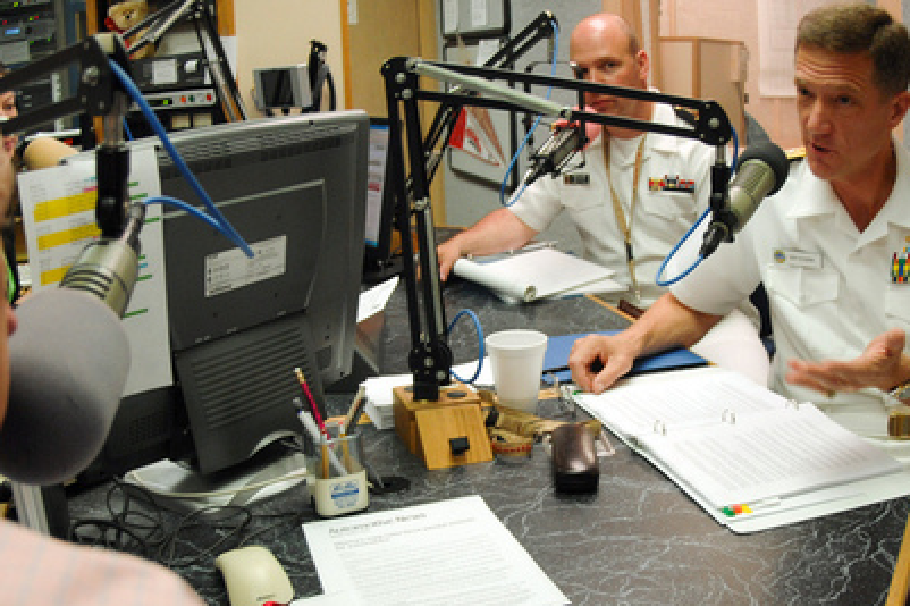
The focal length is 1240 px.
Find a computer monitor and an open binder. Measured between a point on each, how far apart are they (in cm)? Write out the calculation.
Computer monitor: pixel (255, 293), depth ≈ 137.2 cm
Open binder: pixel (747, 445), depth ≈ 141.1 cm
Difference in the image plane ≈ 57.8 cm
Depth difference = 141.1 - 137.2 = 3.9 cm
Distance = √(difference in the image plane² + depth difference²) = √(57.8² + 3.9²) = 57.9 cm
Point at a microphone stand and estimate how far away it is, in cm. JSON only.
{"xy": [420, 203], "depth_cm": 140.3}
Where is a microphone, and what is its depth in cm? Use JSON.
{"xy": [71, 359], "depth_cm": 91.2}
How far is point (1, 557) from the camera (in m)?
0.624
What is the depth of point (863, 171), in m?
1.748
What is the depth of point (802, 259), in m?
1.815
